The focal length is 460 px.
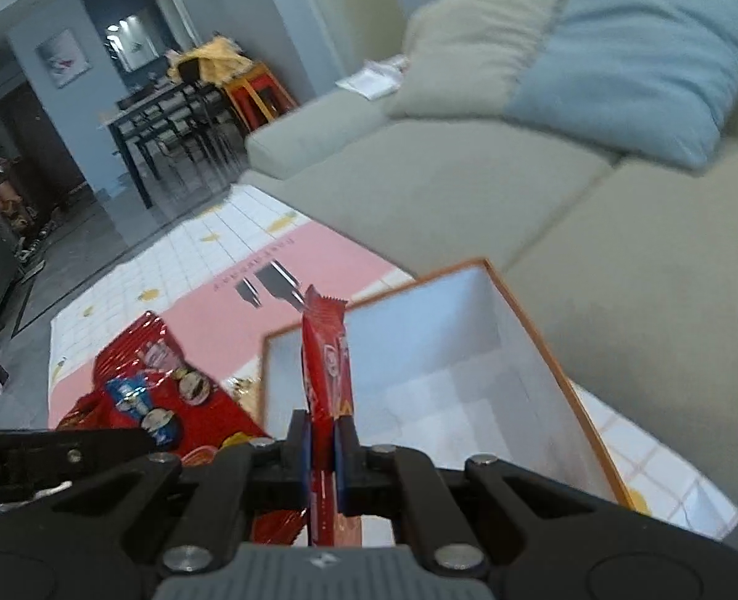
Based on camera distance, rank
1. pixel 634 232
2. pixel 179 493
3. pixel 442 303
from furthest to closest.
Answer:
pixel 634 232 > pixel 442 303 > pixel 179 493

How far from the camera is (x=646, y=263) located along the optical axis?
46.1 centimetres

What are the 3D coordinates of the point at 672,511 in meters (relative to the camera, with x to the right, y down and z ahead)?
(0.232, 0.153, 0.263)

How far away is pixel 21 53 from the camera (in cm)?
321.6

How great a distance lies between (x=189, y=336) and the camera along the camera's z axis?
2.221ft

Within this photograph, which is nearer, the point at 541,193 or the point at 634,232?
the point at 634,232

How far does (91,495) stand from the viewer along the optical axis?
2.58 inches

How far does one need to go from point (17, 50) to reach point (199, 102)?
2464 mm

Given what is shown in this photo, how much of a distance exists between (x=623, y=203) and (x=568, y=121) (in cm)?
23.6

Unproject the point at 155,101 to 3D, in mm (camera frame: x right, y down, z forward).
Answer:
(-1511, -1460, 2868)

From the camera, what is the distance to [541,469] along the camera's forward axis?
335 millimetres

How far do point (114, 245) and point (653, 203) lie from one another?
3.025 metres

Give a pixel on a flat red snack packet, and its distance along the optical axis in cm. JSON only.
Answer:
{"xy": [327, 368], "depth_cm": 13.6}

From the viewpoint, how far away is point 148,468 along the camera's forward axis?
0.078m

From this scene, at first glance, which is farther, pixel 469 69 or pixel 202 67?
pixel 202 67

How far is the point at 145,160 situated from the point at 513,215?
12.752ft

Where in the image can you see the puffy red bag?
[153, 386]

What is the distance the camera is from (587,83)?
664 millimetres

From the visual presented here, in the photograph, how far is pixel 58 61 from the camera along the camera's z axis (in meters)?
3.473
